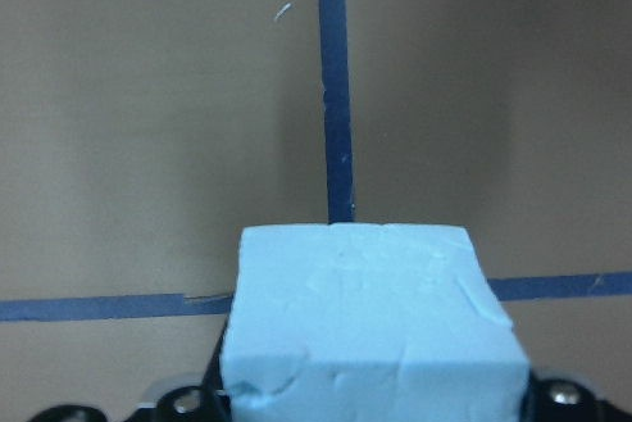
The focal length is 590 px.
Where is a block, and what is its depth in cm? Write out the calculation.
Location: (364, 326)
Edges: (228, 326), (512, 326)
Size in pixels = 512 - 228 = 284 px
Actual size ≈ 5.8 cm
Depth = focal length × actual size / size in pixels = 590 × 5.8 / 284 = 12.0 cm
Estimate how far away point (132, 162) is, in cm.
22.9
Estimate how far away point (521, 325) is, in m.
0.242
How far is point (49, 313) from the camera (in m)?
0.242
